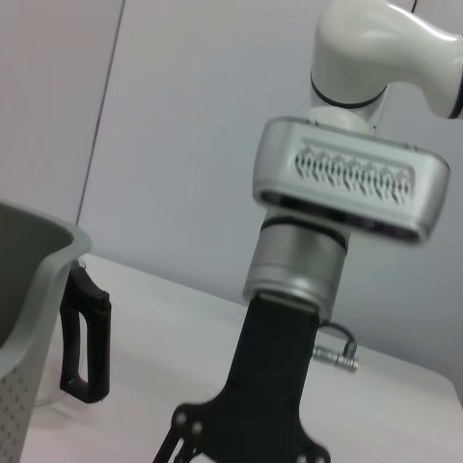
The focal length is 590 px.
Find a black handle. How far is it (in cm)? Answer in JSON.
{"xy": [86, 299], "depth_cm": 47.0}
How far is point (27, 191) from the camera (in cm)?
82.4
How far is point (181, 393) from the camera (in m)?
0.588
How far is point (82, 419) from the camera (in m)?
0.500
